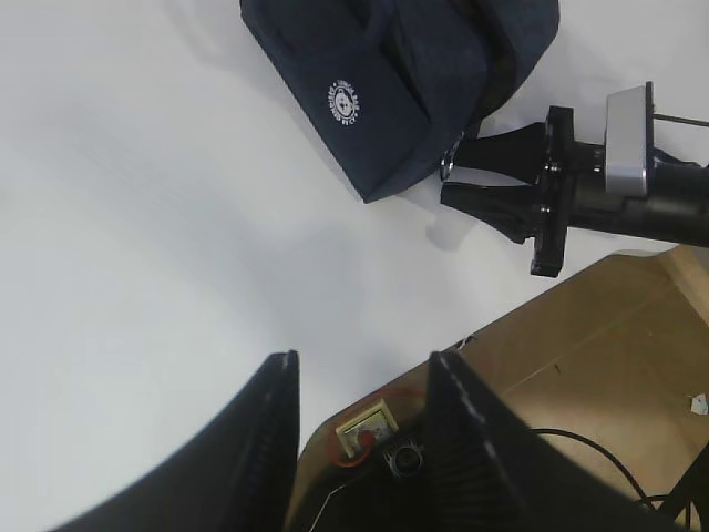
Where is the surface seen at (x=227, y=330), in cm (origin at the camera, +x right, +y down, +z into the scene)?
(-10.3, 6.7, 44.1)

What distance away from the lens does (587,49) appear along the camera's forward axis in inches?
22.85

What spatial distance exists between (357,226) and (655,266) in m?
1.179

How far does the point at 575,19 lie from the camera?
1.930ft

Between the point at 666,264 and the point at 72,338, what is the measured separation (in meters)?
1.391

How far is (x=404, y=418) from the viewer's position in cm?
120.1

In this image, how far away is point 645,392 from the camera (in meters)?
1.294

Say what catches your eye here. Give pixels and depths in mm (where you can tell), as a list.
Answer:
- lunch bag (388, 79)
- brown floor (622, 354): 1310 mm

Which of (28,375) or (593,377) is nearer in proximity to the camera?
(28,375)

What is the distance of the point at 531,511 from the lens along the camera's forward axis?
6.4 cm

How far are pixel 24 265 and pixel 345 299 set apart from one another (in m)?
0.253

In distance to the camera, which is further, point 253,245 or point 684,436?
point 684,436

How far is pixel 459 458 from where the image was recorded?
0.091 metres

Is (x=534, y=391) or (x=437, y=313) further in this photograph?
(x=534, y=391)

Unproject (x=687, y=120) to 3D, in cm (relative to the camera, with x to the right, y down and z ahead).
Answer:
(34.5, -13.2, 57.0)

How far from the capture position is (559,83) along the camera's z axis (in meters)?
0.562

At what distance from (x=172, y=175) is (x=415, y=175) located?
208 mm

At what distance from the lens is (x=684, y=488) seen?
1.891ft
